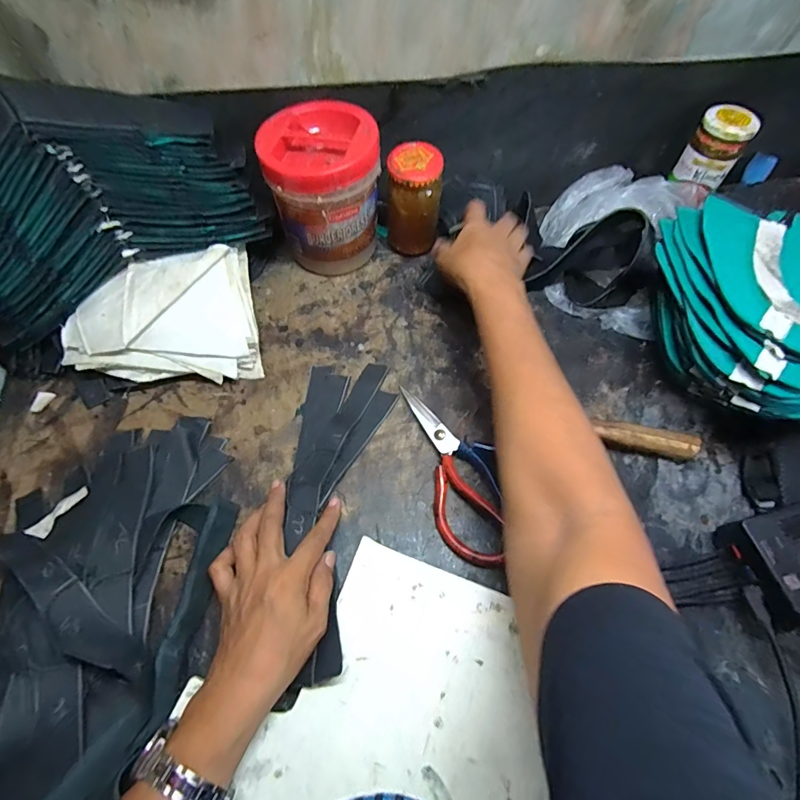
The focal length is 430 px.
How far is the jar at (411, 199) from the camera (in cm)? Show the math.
Opposite edges: (415, 140), (415, 256)
Physical size ≈ 13.6 cm
Size in pixels = 256 − 140 = 116 px
Distance = focal length × physical size / size in pixels = 430 × 13.6 / 116 = 50.4 cm
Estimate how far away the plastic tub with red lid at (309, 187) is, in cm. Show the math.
Opposite edges: (319, 99), (319, 275)
Physical size ≈ 19.8 cm
Size in pixels = 275 − 99 = 176 px
Distance = focal length × physical size / size in pixels = 430 × 19.8 / 176 = 48.4 cm
